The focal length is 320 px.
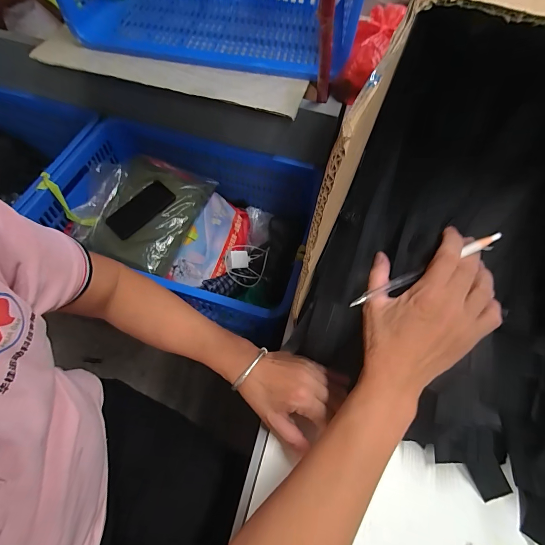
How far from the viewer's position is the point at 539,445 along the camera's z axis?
293mm

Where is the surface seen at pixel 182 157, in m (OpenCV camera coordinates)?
(-0.242, -0.308, 0.849)

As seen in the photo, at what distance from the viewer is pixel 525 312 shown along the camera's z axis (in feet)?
0.97

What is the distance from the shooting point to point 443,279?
0.901 ft

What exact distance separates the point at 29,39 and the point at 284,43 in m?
0.59

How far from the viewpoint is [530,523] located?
0.32 meters

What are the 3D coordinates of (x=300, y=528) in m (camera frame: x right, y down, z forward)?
(0.020, 0.184, 0.226)

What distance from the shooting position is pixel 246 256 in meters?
0.87

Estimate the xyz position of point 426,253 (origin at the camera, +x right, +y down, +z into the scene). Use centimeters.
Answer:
(15.0, -1.8, 30.8)

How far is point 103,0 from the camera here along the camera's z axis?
0.73 metres

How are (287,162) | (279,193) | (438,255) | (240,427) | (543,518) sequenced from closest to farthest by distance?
(438,255) → (543,518) → (240,427) → (287,162) → (279,193)

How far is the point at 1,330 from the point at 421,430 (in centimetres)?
38.2

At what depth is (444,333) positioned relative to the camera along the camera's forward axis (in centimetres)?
27.4

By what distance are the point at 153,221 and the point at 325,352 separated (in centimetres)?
59.3

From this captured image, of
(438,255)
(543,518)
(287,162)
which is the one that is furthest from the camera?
(287,162)

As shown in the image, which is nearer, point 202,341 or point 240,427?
point 202,341

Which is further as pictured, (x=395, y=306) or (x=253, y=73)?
(x=253, y=73)

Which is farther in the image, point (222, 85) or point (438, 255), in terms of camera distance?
point (222, 85)

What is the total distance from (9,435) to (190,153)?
74.6cm

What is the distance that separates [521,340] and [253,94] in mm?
620

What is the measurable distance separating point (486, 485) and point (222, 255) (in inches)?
26.58

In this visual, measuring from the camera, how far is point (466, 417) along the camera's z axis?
0.30 metres

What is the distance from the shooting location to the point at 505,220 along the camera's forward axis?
0.32 metres
